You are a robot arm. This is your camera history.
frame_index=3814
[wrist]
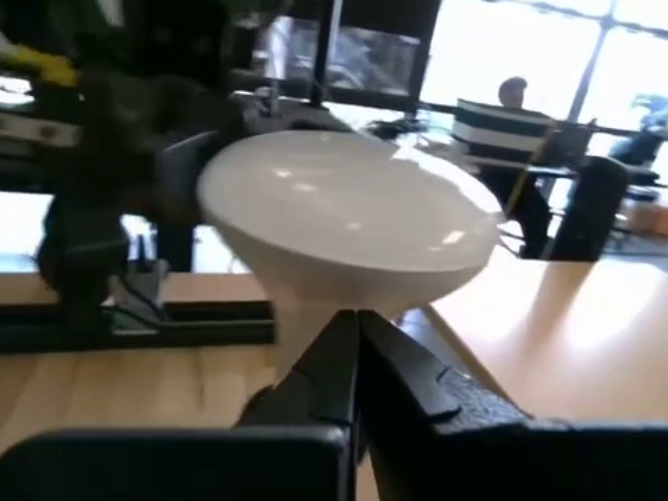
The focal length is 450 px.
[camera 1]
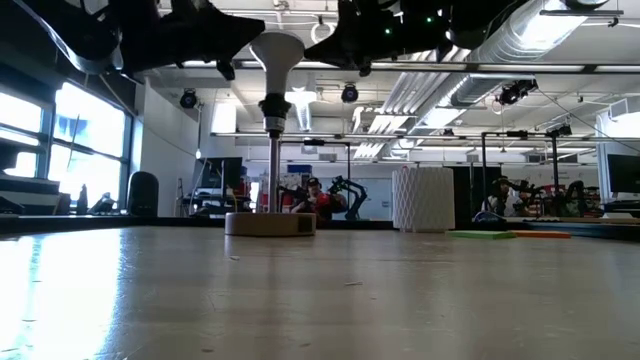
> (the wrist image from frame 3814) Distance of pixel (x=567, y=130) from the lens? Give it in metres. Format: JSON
{"answer_m": 2.111}
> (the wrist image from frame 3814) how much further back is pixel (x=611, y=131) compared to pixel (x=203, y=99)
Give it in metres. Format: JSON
{"answer_m": 3.393}
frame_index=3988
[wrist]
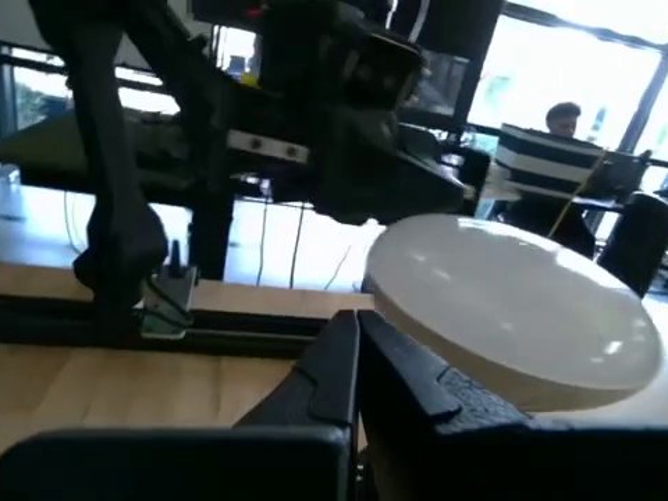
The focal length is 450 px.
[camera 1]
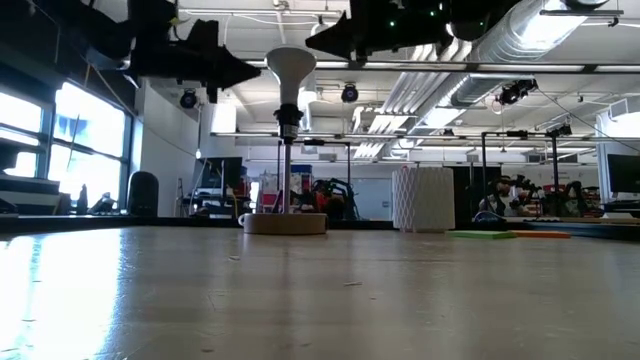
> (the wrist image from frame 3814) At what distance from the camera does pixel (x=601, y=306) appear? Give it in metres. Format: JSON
{"answer_m": 0.858}
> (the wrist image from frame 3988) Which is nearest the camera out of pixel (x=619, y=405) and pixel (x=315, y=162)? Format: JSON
{"answer": "pixel (x=315, y=162)"}
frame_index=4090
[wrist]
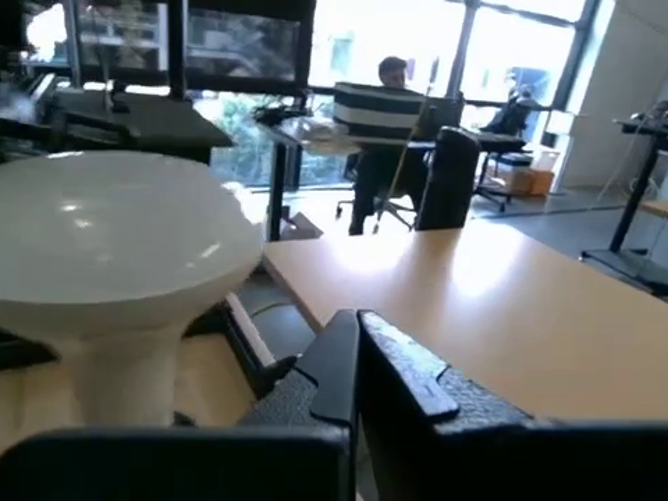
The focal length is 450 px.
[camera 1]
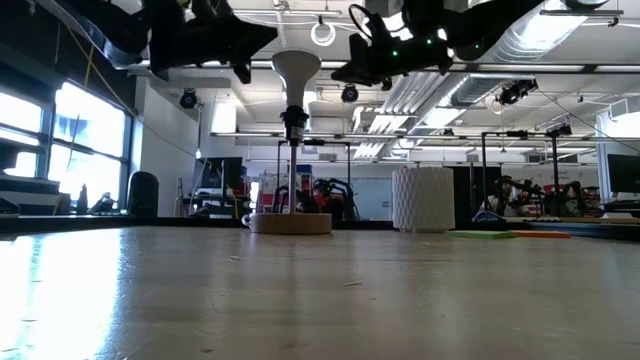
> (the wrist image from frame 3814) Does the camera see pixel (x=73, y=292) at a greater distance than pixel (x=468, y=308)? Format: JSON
{"answer": false}
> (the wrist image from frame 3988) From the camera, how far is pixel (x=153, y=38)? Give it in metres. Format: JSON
{"answer_m": 0.390}
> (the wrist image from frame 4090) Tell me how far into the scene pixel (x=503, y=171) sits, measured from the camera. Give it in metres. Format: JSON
{"answer_m": 3.831}
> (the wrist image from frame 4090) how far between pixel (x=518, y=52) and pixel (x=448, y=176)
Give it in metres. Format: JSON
{"answer_m": 3.344}
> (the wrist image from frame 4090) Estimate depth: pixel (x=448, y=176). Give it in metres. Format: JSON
{"answer_m": 1.181}
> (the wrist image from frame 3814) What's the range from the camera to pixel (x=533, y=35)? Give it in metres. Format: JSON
{"answer_m": 3.331}
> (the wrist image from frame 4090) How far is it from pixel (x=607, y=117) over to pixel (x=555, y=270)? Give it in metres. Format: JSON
{"answer_m": 3.756}
